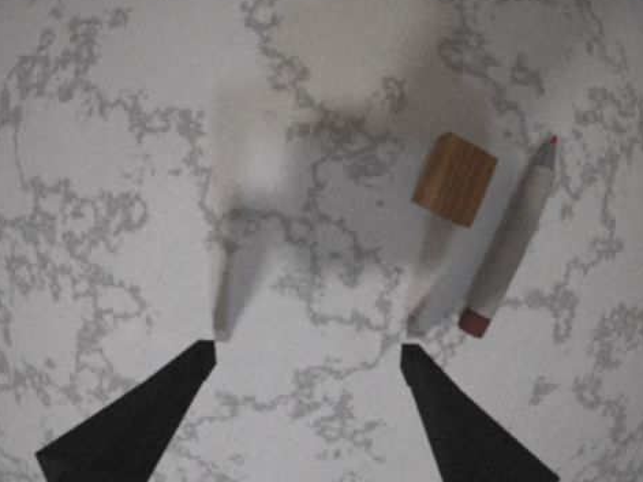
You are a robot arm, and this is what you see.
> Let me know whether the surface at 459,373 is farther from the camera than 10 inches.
no
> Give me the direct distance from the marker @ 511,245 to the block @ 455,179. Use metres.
0.047
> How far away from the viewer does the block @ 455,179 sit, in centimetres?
16.6
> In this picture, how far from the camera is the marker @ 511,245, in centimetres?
17.3
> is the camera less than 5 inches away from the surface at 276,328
no
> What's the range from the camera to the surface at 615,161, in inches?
7.2
